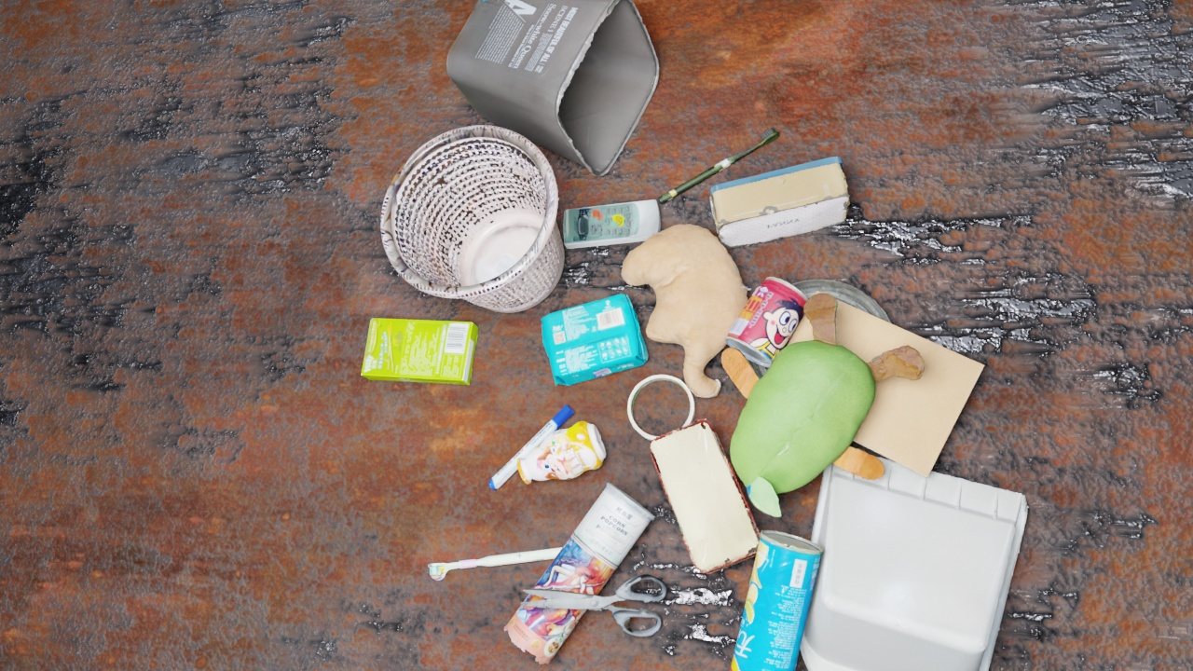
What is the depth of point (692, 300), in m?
1.047
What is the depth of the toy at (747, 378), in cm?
97.3
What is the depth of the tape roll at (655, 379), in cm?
108.9
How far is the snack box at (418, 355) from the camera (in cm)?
118.7
